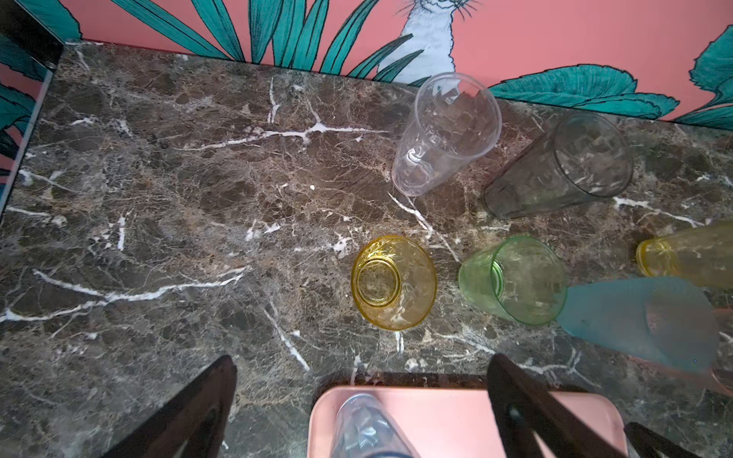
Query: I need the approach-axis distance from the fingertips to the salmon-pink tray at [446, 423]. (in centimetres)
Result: Looks like 10.9 cm.
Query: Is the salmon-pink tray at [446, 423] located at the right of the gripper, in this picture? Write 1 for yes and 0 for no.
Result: 1
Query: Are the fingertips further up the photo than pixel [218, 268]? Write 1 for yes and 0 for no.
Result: 0.
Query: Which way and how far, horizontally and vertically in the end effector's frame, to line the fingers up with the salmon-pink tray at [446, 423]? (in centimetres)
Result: Shift 10.6 cm right and 24.8 cm down.
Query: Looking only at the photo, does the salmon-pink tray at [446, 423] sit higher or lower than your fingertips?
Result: The salmon-pink tray at [446, 423] is lower in the photo.
